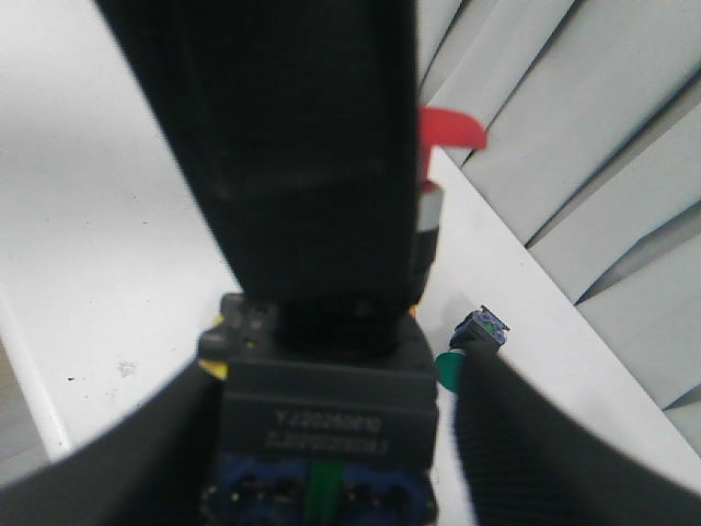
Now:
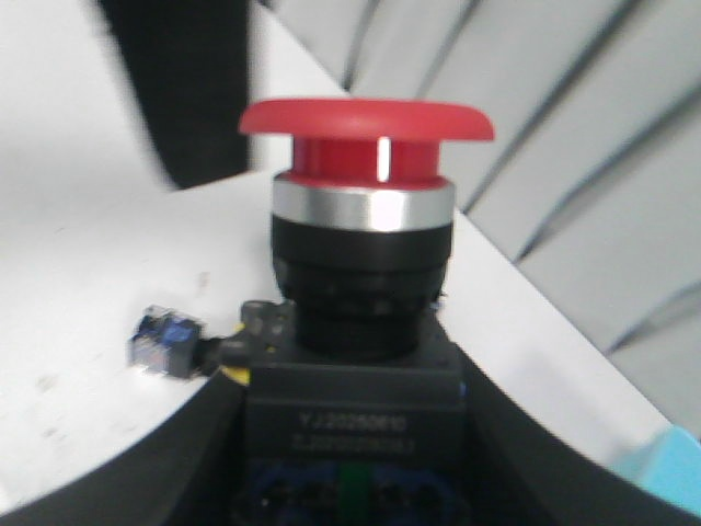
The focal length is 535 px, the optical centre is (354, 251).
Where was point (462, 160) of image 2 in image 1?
[532, 194]
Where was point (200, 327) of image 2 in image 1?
hidden
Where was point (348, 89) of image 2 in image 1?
hidden
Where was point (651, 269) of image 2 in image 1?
out of view
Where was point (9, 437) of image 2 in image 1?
[88, 418]
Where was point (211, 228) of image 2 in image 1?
hidden
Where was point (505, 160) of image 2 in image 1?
[578, 199]
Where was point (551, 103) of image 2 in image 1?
[634, 147]
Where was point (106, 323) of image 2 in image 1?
[184, 318]
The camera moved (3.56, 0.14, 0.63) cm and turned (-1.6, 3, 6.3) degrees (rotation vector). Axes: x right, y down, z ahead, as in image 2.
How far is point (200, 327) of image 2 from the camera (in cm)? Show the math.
Same point in image 1: hidden, so can't triangulate
Depth by eye ~ 36.1 cm
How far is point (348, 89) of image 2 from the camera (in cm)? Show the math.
Same point in image 1: hidden, so can't triangulate
Depth by eye ~ 67.9 cm
